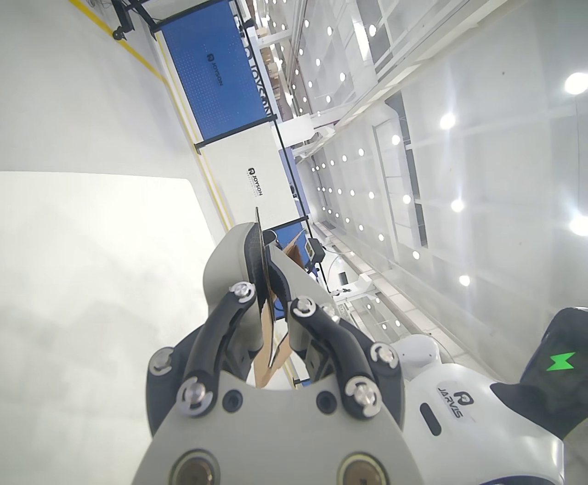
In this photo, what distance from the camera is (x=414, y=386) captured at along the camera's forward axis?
0.509 meters

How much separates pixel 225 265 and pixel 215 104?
3.360 meters

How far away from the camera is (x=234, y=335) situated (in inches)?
3.35

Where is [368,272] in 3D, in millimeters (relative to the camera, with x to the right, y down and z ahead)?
(2905, 848, 7255)

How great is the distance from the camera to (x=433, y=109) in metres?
3.901

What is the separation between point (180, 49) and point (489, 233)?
18.204ft

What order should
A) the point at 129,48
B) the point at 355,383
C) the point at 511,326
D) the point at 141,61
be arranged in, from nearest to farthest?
1. the point at 355,383
2. the point at 129,48
3. the point at 141,61
4. the point at 511,326

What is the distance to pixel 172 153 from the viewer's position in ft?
7.305

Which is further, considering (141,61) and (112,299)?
(141,61)

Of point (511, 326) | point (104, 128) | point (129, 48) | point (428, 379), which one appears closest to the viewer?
point (428, 379)

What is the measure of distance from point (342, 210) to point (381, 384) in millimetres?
8095

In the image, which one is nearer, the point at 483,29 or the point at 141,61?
the point at 141,61

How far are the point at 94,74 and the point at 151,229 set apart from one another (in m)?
1.702

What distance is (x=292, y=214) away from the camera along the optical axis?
125.85 inches

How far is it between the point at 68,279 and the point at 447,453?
2.178ft

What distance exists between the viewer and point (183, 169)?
7.902 feet

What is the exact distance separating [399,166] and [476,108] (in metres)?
1.915

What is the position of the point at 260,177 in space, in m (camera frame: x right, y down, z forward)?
(-0.282, -0.961, 3.034)

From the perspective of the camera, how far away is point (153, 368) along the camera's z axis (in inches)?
2.67

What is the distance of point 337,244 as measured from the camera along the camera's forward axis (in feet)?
25.935

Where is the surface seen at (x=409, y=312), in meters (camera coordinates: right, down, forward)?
(3.463, 1.783, 5.796)

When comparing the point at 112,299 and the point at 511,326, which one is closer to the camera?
the point at 112,299

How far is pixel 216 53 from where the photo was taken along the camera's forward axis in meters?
2.613
